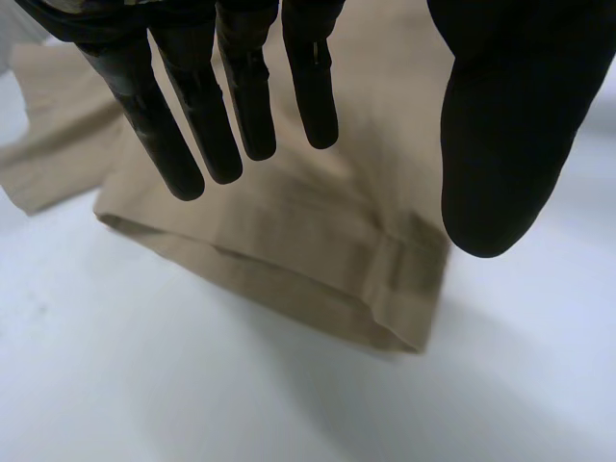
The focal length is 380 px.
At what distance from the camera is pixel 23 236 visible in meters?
0.302

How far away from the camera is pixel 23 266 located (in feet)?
0.927

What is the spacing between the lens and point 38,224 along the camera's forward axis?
30.5cm
